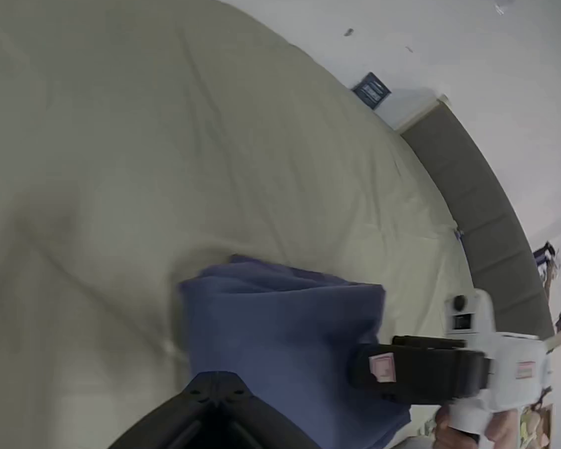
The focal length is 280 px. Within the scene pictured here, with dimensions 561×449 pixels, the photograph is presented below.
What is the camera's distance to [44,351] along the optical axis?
9.8 cm

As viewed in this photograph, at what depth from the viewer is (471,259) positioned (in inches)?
37.85

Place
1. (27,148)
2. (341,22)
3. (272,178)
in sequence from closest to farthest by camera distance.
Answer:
(27,148), (272,178), (341,22)

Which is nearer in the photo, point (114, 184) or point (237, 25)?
point (114, 184)

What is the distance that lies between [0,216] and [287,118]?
404mm

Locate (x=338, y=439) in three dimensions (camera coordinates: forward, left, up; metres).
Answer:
(0.184, -0.056, -0.170)

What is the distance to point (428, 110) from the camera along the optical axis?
126.5cm

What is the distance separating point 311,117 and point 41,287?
503 mm

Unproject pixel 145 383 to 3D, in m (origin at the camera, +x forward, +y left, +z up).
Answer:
(0.129, 0.074, -0.090)

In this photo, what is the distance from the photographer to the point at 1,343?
83mm

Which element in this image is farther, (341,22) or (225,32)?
(341,22)

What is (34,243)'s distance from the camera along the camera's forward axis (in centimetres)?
11.9

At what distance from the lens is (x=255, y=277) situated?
206 millimetres

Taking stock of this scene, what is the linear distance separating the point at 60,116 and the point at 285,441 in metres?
0.253

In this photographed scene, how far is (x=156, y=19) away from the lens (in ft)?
1.170

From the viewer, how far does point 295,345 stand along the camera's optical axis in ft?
0.633

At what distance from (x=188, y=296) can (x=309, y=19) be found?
1120mm

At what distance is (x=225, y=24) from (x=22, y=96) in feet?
1.759

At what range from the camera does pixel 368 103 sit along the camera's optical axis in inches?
50.49

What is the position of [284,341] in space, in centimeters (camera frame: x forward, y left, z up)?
(18.7, -0.5, -8.2)

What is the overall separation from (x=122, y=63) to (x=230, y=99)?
14.5 centimetres

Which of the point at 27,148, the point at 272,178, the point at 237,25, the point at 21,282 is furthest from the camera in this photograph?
the point at 237,25

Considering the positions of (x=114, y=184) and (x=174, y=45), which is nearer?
(x=114, y=184)
